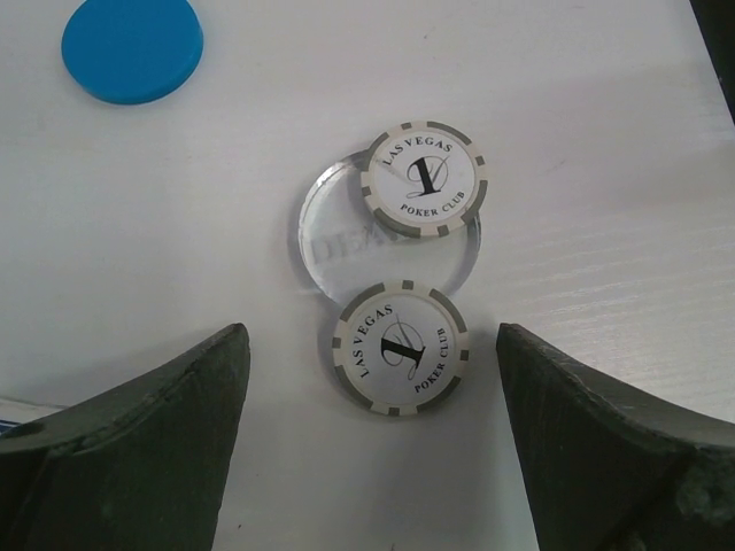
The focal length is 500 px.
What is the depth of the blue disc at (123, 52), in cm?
18.3
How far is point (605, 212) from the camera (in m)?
0.17
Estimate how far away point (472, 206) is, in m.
0.15
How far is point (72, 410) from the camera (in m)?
0.09
